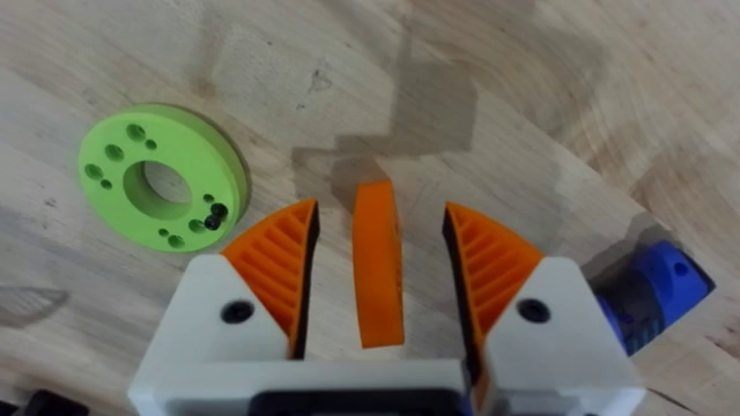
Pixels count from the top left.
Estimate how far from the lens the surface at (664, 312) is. 25 centimetres
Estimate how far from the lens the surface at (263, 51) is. 22 centimetres
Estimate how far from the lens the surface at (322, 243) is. 28 centimetres
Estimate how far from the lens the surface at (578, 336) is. 11 centimetres
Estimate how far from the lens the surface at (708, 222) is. 26 centimetres
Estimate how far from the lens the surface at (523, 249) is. 15 centimetres
